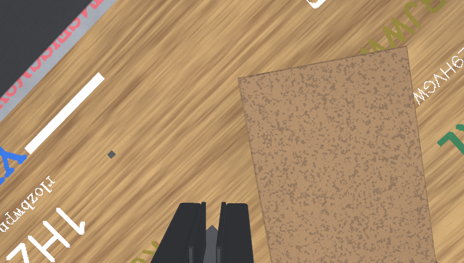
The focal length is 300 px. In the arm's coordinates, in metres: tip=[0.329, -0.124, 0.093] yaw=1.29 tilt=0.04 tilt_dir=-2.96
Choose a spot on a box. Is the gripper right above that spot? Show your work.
Box: pixel (340, 161)
Going straight down, the gripper lands at: (224, 179)
Gap right in the picture ≈ 0.064 m
Gap up in the picture ≈ 0.027 m
Picture right, in the arm's axes = (cos(yaw), sin(yaw)) = (cos(1.29), sin(1.29)) = (0.277, 0.961)
Picture up, in the arm's axes = (-sin(yaw), cos(yaw)) = (-0.961, 0.277)
Move = gap right × picture right + gap up × picture up = 0.064 × (0.277, 0.961) + 0.027 × (-0.961, 0.277) = (-0.008, 0.069) m
Goal = tip + move = (0.329, -0.124) + (-0.008, 0.069) = (0.321, -0.055) m
Length of the move = √((-0.008)² + 0.069²) = 0.069 m
Lined up (within 0.02 m)? 0.069 ≥ 0.02, so no
